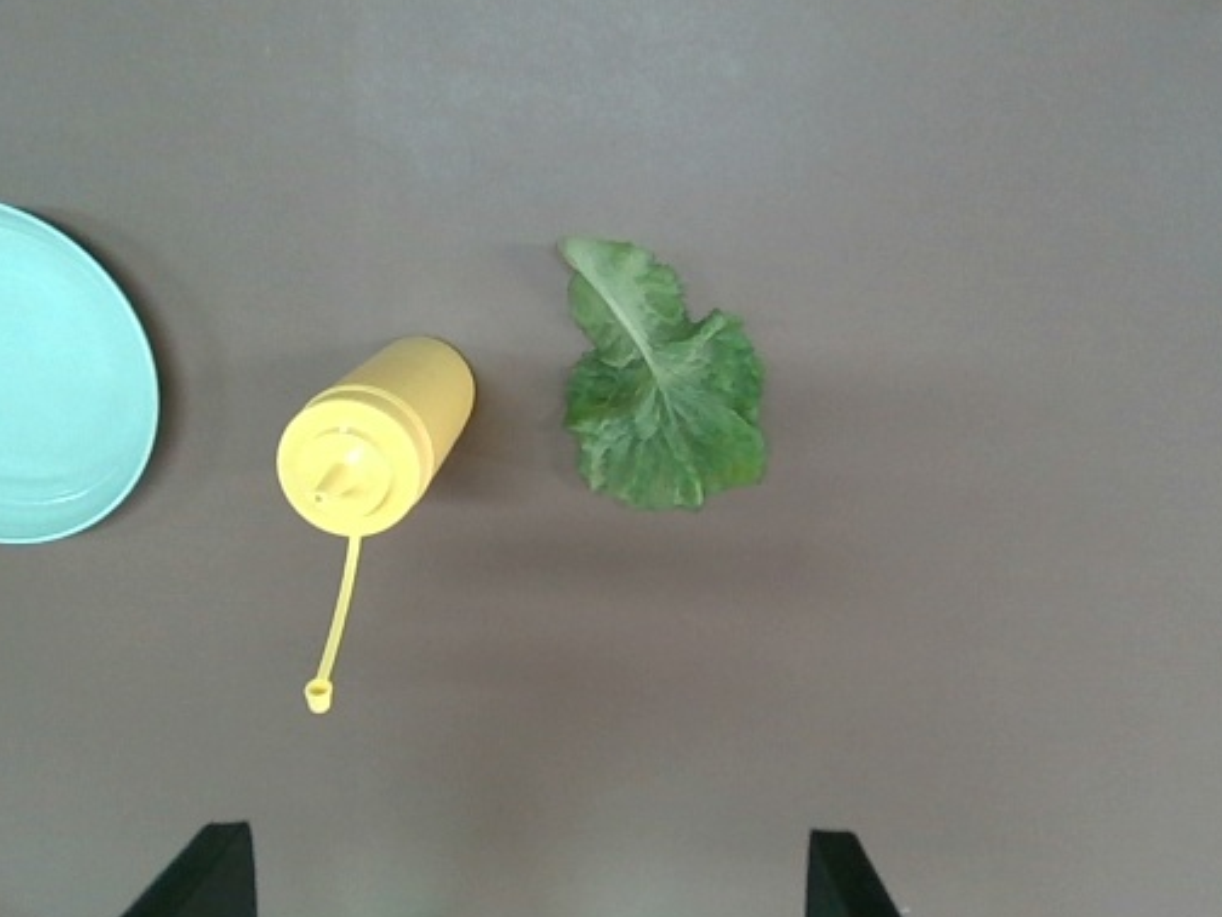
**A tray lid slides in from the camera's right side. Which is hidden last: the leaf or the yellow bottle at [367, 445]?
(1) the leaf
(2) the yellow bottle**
2

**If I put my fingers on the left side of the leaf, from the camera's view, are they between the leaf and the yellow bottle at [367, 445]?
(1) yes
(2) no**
1

